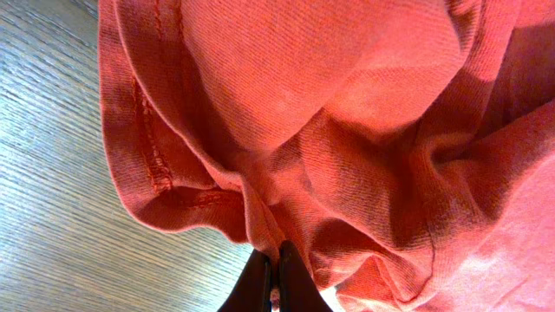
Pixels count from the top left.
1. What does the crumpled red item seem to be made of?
Soft woven or knit fabric
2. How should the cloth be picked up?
Pinch a raised fold gently between the fingertips and lift slowly.
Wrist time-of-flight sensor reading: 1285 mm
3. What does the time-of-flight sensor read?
1285 mm
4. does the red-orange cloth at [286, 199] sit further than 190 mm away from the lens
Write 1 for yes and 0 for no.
0
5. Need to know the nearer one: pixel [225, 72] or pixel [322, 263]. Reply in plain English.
Looking at pixel [225, 72] and pixel [322, 263], the camera sits closer to pixel [225, 72].
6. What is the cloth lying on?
A grey, wood-grained surface
